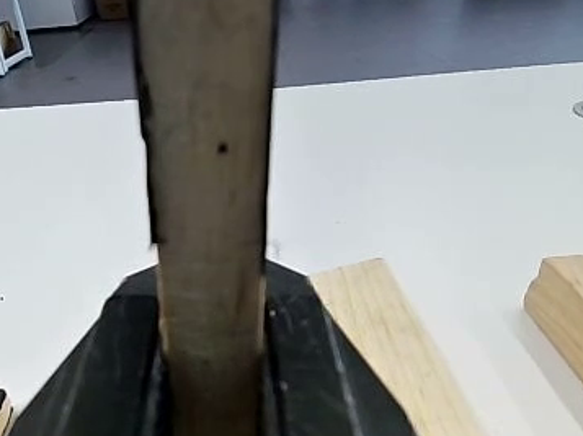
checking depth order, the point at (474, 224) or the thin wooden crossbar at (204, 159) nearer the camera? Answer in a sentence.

The thin wooden crossbar at (204, 159) is closer to the camera.

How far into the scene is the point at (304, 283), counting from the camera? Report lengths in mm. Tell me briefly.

Depth: 80 mm.

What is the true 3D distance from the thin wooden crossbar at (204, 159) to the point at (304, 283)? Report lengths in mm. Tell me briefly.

33 mm

